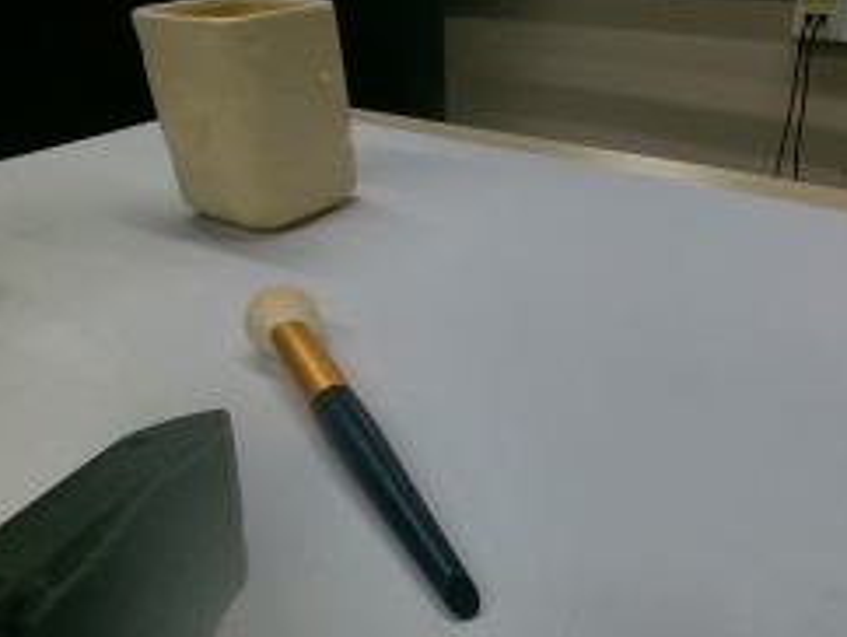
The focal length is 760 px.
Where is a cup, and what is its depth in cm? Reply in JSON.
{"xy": [239, 50], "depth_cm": 36.1}
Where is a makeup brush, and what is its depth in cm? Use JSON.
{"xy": [281, 320], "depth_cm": 28.6}
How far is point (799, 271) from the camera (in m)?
0.36
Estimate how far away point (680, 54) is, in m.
1.48
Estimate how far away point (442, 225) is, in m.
0.42
